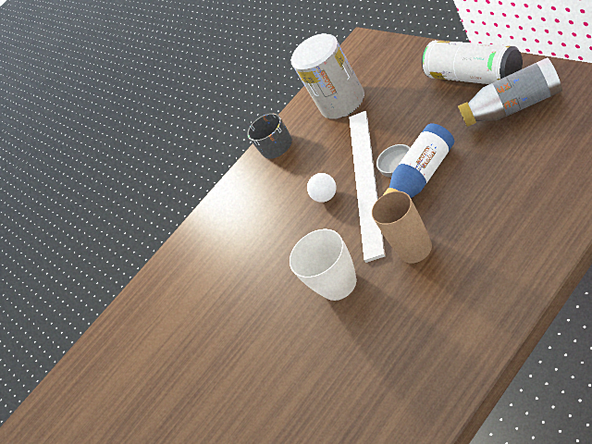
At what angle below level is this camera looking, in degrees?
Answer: 41 deg.
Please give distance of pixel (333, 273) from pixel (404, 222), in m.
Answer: 0.101 m.
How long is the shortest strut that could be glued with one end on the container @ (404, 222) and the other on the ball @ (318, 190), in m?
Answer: 0.136 m.
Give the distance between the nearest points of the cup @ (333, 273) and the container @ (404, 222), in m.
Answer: 0.045 m.
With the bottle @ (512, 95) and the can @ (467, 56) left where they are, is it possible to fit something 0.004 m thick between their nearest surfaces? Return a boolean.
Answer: True
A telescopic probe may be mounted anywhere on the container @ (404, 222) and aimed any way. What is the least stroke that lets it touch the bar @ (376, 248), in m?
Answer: 0.017 m.
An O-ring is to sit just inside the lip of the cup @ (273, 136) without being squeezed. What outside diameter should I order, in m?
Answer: 0.053 m.
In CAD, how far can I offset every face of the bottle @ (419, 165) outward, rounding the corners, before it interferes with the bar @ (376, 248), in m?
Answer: 0.016 m.
